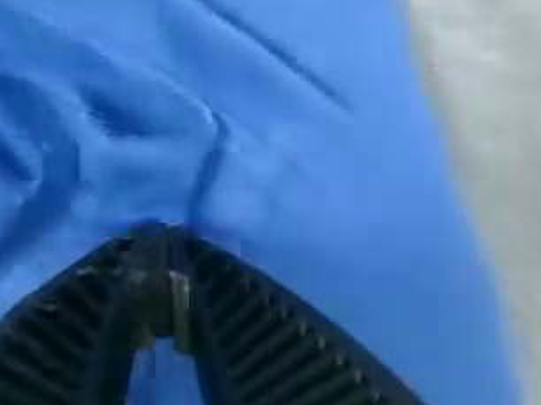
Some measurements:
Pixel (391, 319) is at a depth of 16 cm.
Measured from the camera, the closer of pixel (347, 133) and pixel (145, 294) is pixel (145, 294).
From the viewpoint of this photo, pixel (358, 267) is 15 cm away.
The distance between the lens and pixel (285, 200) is 14 cm.
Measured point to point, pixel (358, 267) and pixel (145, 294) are 5 cm apart.
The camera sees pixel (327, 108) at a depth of 14 cm.
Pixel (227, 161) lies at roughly 14 cm from the camera.
